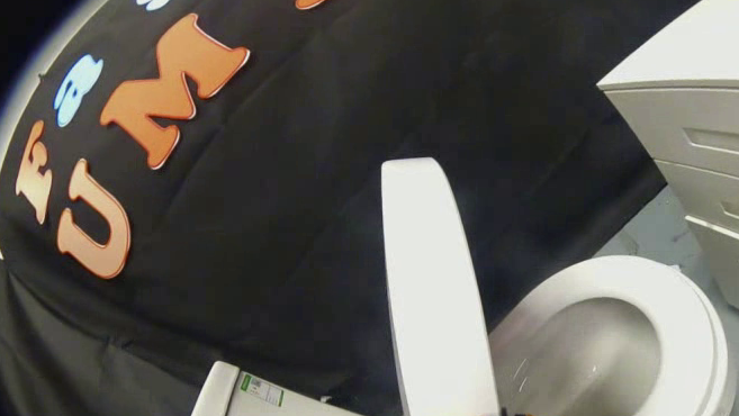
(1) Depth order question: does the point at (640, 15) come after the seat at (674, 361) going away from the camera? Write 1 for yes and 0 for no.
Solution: 1
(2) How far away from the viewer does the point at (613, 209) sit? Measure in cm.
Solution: 101.1
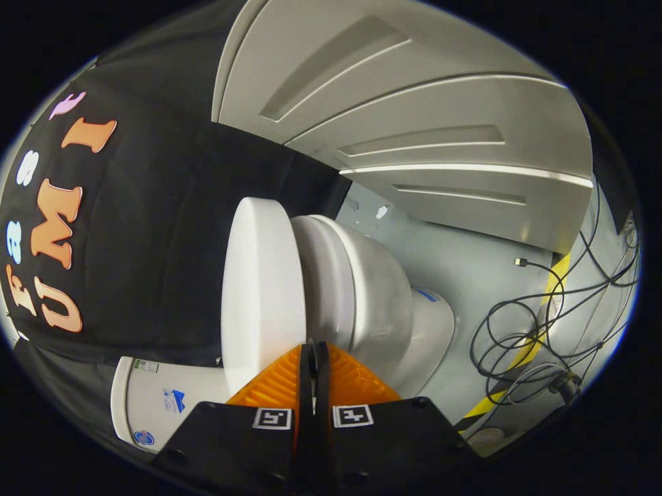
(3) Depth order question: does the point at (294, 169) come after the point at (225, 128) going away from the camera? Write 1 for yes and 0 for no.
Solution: 1
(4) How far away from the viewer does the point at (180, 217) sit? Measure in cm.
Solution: 78.0
